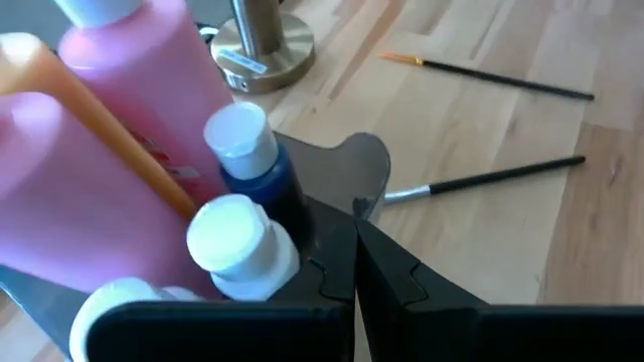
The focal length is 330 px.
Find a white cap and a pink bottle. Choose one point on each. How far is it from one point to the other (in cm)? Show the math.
White cap: at (237, 132), depth ≈ 12.7 cm
Pink bottle: at (133, 49), depth ≈ 11.1 cm
Gap across the image ≈ 4.1 cm
Depth gap = 12.7 − 11.1 = 1.6 cm
Total distance = √(gap across the image² + depth gap²) = √(4.1² + 1.6²) = 4.4 cm
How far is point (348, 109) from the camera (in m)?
0.272
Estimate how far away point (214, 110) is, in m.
0.147
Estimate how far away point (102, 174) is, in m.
0.105
